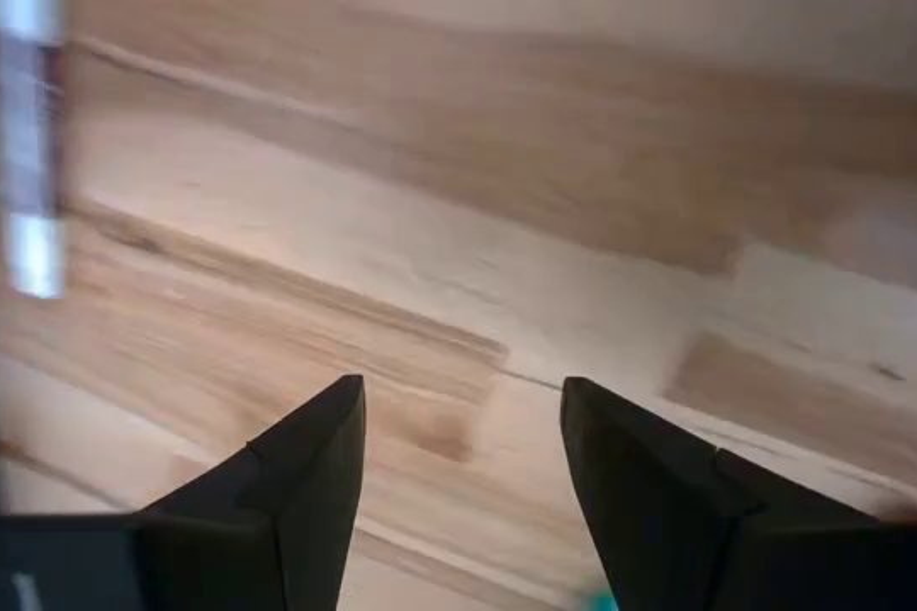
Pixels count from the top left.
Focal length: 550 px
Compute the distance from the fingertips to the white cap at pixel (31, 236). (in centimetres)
14.3 cm
